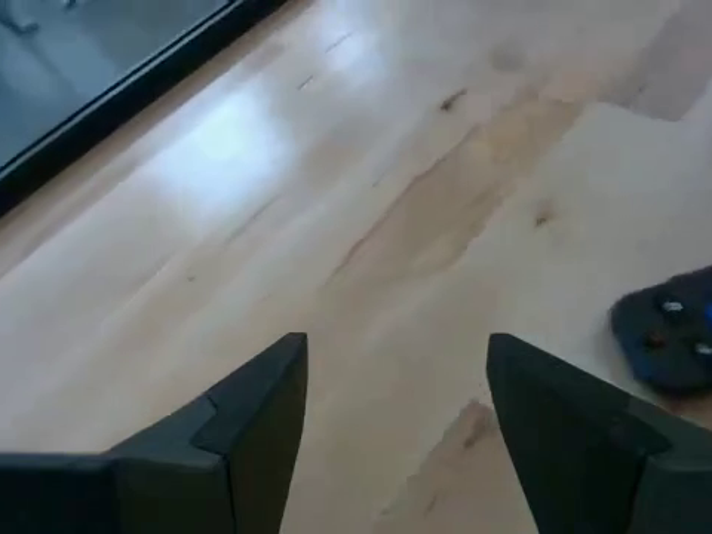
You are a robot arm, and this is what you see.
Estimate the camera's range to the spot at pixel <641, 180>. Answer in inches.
10.0 in.
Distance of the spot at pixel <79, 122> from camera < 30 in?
Yep.
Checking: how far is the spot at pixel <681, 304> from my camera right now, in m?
0.195 m.
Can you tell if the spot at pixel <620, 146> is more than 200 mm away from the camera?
Yep.
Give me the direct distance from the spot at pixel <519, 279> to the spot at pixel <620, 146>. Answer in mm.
111 mm.
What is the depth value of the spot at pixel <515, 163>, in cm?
27.7 cm.
